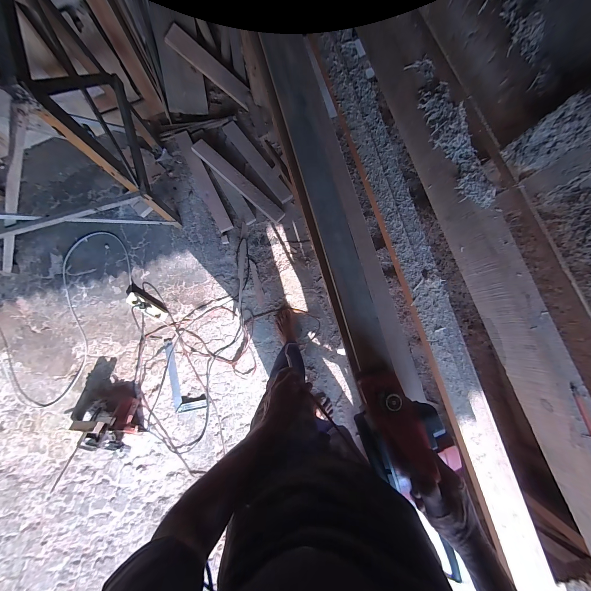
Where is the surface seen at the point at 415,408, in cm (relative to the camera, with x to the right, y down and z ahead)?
(21.6, 20.3, 44.7)

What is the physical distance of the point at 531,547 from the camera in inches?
24.00

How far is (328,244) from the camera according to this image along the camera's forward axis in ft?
1.881

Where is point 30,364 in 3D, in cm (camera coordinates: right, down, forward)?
(-129.4, 33.6, 121.4)

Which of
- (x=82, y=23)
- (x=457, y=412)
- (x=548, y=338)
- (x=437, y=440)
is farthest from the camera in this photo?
(x=82, y=23)

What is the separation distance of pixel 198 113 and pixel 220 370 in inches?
53.04

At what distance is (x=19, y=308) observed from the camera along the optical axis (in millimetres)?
1261

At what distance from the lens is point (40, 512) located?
1173 mm

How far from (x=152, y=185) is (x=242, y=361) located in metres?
1.038

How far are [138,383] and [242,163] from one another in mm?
1245

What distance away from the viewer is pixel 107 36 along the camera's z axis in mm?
1102

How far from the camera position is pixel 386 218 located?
66.9 cm

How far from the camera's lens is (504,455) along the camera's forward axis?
63.5cm

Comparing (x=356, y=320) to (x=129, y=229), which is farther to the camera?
(x=129, y=229)

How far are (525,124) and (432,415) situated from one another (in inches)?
33.06

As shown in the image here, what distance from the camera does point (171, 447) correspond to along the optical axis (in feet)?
3.938

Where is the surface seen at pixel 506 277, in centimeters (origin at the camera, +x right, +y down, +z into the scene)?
(48.9, -4.1, 57.7)

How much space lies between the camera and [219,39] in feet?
4.147

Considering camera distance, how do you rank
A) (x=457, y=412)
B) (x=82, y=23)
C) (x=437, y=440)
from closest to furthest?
1. (x=437, y=440)
2. (x=457, y=412)
3. (x=82, y=23)

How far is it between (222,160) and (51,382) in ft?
4.577

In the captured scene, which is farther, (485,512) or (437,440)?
(485,512)

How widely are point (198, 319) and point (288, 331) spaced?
0.466 metres

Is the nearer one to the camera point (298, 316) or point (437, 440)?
point (437, 440)
